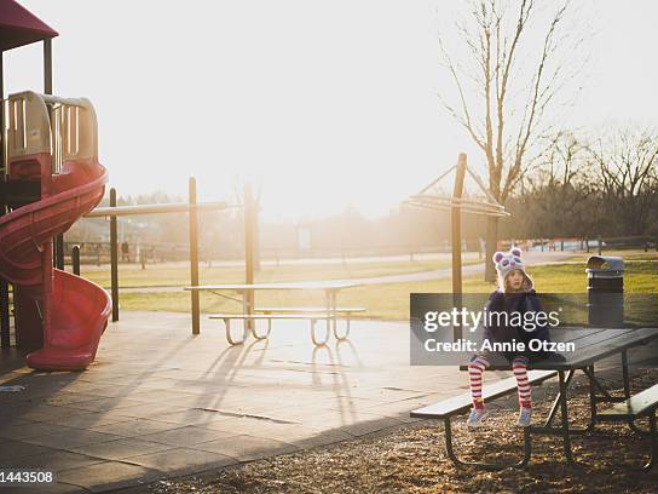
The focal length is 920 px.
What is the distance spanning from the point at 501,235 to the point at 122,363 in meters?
62.2

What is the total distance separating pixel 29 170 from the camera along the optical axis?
513 inches

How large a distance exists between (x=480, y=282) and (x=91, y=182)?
63.7 feet

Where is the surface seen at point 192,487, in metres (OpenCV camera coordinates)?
(-0.81, 1.43, 5.51)

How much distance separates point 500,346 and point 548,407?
201 centimetres

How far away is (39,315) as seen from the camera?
572 inches

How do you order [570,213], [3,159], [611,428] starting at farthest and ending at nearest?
[570,213], [3,159], [611,428]

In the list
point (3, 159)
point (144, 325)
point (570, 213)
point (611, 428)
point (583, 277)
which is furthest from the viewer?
point (570, 213)

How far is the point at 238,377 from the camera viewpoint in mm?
10502

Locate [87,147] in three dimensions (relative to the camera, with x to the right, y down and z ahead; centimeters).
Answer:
(-337, -139, 1289)

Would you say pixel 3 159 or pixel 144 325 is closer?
pixel 3 159

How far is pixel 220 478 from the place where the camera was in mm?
5707

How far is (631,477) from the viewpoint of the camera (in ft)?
18.1

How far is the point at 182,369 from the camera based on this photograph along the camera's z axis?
11264mm

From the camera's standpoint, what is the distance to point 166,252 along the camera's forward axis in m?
67.7

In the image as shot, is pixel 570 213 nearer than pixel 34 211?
No

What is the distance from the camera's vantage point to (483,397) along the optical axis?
630 cm

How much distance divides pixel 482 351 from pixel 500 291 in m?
0.45

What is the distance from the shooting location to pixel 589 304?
14.3 meters

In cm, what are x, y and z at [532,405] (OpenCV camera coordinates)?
(182, 141, 816)

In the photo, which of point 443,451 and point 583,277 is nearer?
point 443,451

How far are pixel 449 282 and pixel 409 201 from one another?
1744 centimetres

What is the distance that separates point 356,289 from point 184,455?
21489 mm
